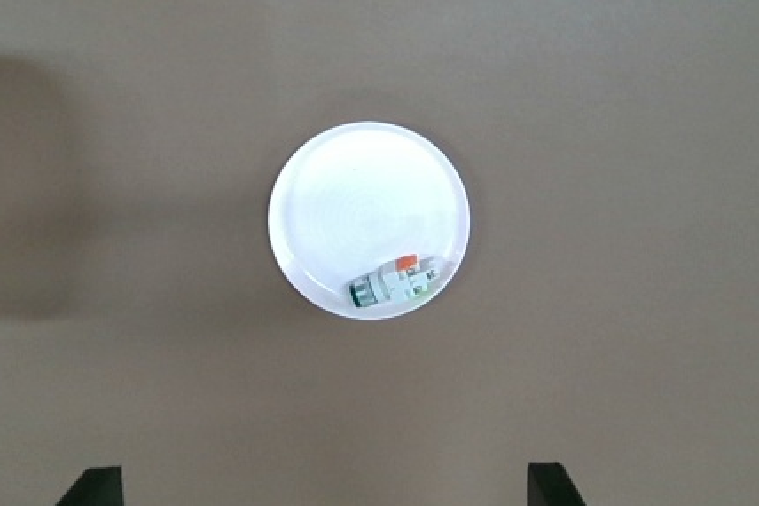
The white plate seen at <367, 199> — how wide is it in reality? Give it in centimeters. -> 18.6
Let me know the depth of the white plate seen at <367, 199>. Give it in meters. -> 0.639
